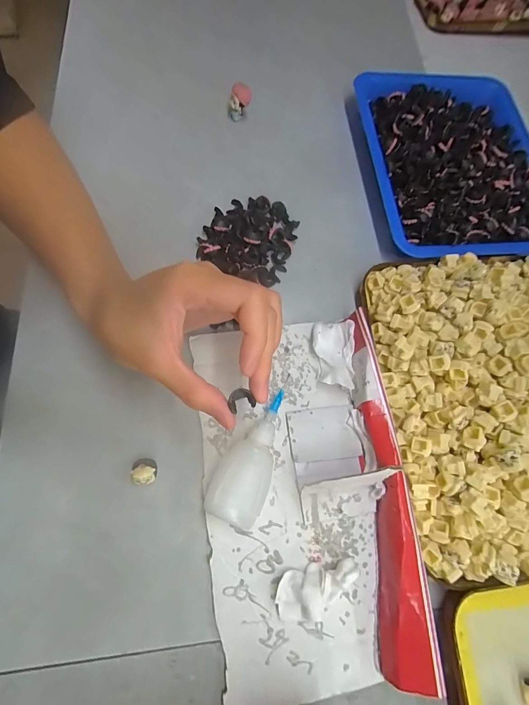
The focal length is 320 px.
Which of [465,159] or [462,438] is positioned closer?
[462,438]

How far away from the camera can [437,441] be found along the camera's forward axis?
22.5 centimetres

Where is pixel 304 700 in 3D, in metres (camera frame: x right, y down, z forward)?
(0.024, 0.207, 0.193)

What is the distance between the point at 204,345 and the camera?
25.2cm

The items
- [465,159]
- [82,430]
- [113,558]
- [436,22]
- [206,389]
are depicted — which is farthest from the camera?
[436,22]

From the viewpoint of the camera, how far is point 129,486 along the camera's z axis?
0.223 metres

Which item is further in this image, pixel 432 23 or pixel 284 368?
pixel 432 23

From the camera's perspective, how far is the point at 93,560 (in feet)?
0.677

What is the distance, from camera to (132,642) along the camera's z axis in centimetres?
19.5

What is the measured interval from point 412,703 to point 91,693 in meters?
0.193

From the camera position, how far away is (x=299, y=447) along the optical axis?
9.26 inches

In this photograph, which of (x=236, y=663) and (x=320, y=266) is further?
(x=320, y=266)

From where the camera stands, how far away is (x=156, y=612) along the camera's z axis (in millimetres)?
201

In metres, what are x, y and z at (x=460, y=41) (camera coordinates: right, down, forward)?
(0.254, -0.403, 0.421)

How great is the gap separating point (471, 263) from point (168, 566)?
1.057 feet

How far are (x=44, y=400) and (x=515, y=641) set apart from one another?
14.06 inches

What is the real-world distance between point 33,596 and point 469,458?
0.292m

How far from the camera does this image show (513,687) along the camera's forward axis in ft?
0.662

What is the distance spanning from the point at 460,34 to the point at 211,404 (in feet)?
1.876

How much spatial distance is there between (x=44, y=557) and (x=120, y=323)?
0.157 metres

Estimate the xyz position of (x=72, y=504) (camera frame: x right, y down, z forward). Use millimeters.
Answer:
(-128, 101, 216)

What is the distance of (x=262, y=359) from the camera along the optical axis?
0.173 meters

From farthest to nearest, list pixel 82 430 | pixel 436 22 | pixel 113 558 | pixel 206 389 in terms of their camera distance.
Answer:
pixel 436 22 → pixel 82 430 → pixel 113 558 → pixel 206 389
